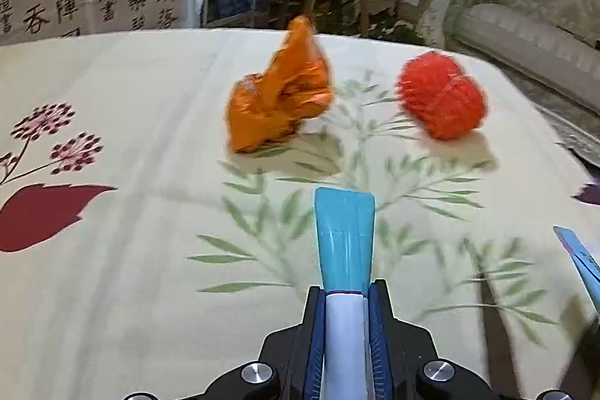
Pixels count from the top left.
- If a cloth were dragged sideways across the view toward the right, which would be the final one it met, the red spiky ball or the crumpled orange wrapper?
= the red spiky ball
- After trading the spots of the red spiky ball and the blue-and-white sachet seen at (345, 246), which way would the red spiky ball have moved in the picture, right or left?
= left
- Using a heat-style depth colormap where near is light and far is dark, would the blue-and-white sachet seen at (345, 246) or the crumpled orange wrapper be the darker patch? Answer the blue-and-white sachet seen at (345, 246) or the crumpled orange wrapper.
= the crumpled orange wrapper
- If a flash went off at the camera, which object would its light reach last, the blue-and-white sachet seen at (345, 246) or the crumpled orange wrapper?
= the crumpled orange wrapper
